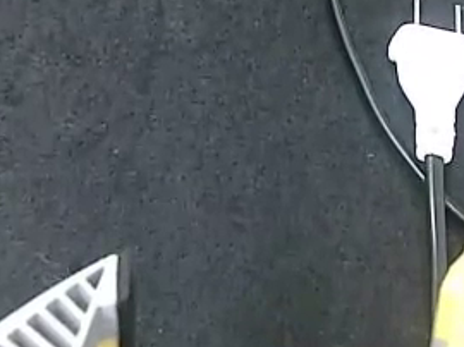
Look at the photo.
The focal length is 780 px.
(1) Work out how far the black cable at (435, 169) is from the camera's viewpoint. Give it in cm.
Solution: about 21.3 cm
